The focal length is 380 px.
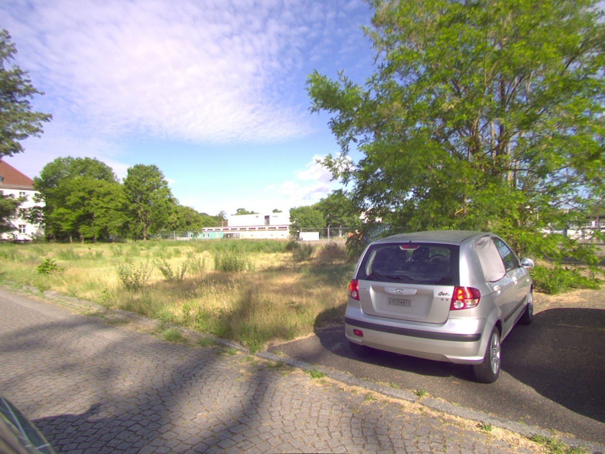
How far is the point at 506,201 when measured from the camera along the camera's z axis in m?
7.02

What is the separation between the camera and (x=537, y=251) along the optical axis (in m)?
7.73

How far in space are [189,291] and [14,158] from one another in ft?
201

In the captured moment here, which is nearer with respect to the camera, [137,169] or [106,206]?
[137,169]

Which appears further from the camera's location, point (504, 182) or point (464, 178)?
point (504, 182)

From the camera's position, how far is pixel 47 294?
10472 millimetres

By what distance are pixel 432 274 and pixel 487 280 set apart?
23.2 inches

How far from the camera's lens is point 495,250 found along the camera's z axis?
4.27 meters

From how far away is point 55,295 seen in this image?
400 inches

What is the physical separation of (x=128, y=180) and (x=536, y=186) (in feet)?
169

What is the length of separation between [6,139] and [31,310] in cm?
5453

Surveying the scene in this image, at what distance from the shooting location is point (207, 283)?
11080 mm

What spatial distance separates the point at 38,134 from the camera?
50.8 metres

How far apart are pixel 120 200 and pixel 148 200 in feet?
11.5

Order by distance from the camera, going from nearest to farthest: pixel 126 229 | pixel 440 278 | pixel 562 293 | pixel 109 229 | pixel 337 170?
pixel 440 278 < pixel 562 293 < pixel 337 170 < pixel 126 229 < pixel 109 229

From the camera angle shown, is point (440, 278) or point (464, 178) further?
point (464, 178)

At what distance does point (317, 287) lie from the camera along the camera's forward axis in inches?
377

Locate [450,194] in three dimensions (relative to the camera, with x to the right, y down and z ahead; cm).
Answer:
(298, -63, 750)

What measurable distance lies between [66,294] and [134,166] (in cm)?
4910

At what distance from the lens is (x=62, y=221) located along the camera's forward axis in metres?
62.4

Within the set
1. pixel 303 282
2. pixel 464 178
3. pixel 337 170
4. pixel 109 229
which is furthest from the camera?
pixel 109 229

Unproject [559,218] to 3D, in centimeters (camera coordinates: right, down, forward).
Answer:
(966, -30, 1398)

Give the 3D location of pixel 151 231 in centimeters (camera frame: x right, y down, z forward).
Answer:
(-2139, 61, 5384)
